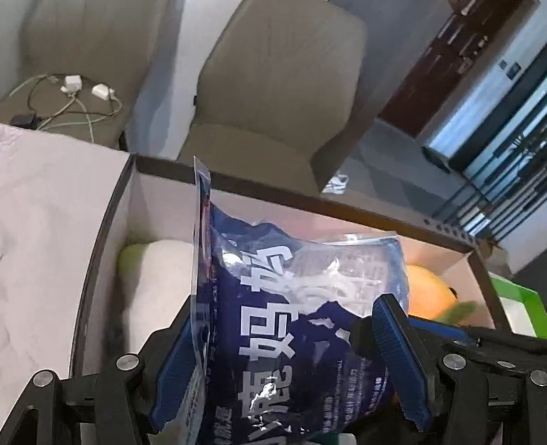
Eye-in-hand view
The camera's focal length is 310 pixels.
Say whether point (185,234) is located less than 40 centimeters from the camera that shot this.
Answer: yes
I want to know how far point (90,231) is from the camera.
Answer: about 23.5 centimeters
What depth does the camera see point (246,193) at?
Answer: about 19.3 centimeters
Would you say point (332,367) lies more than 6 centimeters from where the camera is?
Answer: yes
